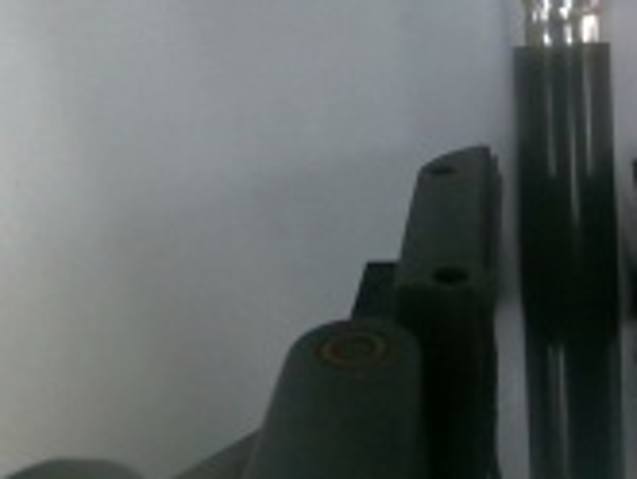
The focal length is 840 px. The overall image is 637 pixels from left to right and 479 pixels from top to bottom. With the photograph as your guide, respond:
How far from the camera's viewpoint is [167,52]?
0.114 m

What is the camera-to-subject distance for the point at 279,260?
116 millimetres

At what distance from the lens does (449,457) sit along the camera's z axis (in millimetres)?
74

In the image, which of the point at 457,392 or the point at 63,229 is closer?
the point at 457,392

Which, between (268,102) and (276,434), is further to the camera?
(268,102)

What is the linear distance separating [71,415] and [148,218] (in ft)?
0.096

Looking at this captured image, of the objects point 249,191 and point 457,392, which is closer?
point 457,392

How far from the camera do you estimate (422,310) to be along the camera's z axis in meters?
0.070

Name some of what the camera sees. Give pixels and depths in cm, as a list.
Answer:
- black handle [565, 283]: 8.7 cm

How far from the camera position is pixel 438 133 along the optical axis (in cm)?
10.8

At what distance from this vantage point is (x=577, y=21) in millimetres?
94

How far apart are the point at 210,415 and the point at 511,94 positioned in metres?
0.059

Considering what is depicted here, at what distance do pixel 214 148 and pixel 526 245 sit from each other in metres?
0.046

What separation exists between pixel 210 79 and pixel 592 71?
2.03 inches

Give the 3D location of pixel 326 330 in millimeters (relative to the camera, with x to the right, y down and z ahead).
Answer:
(1, 7, 72)

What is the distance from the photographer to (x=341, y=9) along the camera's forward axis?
0.356ft

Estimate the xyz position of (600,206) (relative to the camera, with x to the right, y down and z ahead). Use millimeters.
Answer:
(30, -3, 85)

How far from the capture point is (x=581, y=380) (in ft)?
0.289
